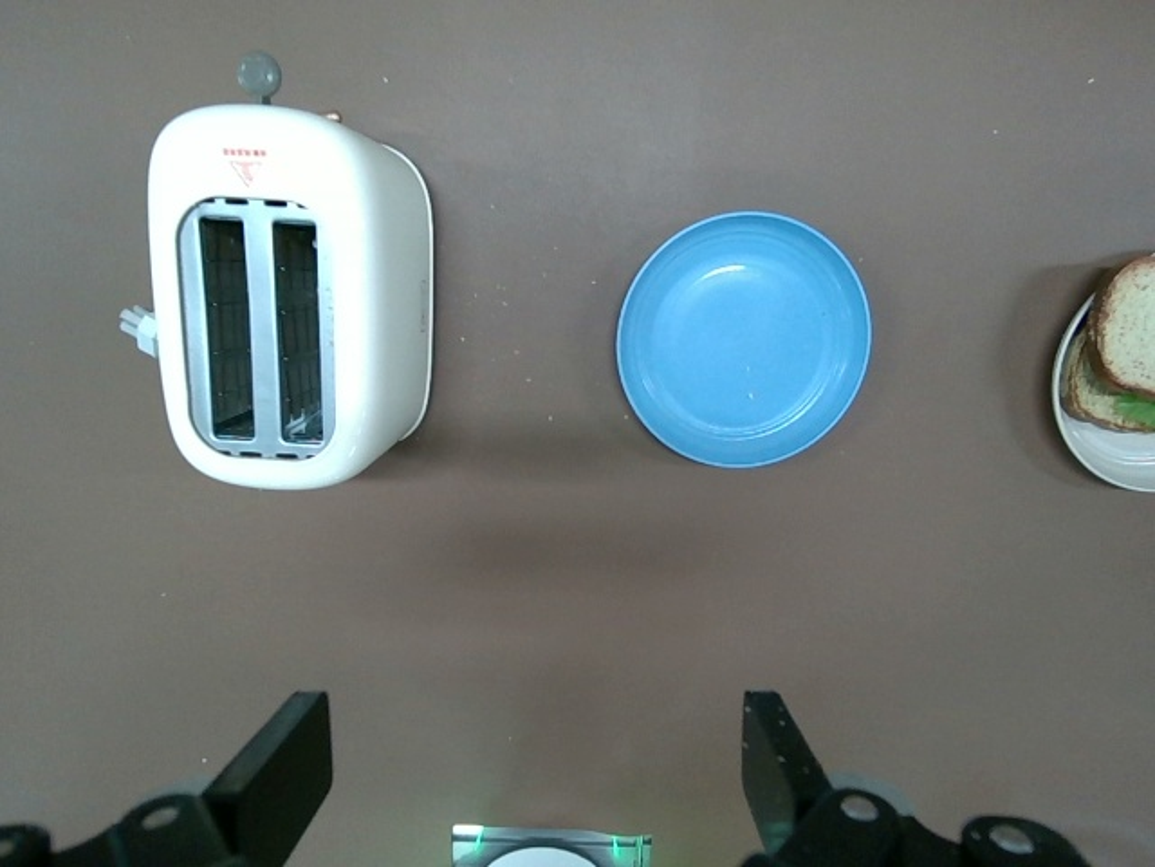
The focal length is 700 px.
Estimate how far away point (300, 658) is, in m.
0.638
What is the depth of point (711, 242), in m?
0.540
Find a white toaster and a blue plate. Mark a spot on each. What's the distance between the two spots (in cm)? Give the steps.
White toaster: pixel (291, 224), depth: about 40.3 cm
Blue plate: pixel (744, 326), depth: about 56.0 cm
Offset across the image: about 30.0 cm
Depth offset = 56.0 - 40.3 = 15.7 cm
Straight-line distance = sqrt(offset across the image^2 + depth offset^2) = sqrt(30.0^2 + 15.7^2) = 33.9 cm
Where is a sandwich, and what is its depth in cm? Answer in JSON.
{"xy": [1108, 365], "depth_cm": 52.4}
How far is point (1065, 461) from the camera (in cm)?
59.1
